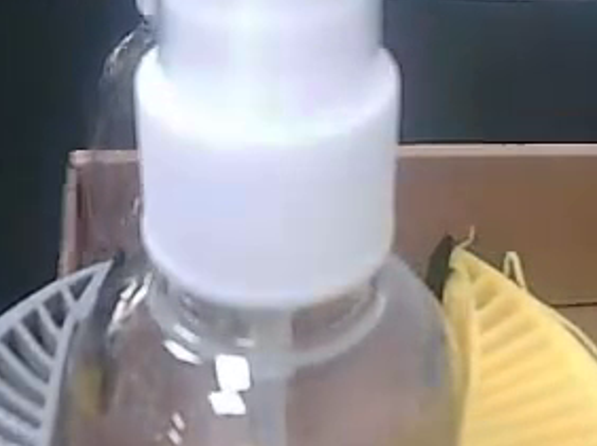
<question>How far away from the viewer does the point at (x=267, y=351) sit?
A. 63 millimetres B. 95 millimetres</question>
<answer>B. 95 millimetres</answer>
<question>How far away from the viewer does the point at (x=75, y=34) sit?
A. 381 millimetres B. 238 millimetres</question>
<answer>A. 381 millimetres</answer>
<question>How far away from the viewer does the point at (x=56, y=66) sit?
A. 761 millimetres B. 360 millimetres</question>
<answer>B. 360 millimetres</answer>
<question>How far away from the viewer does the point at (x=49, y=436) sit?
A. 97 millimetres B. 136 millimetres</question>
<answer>A. 97 millimetres</answer>
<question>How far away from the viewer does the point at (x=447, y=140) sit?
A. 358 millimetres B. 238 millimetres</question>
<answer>A. 358 millimetres</answer>
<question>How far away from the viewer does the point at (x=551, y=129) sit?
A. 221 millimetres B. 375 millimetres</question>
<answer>B. 375 millimetres</answer>
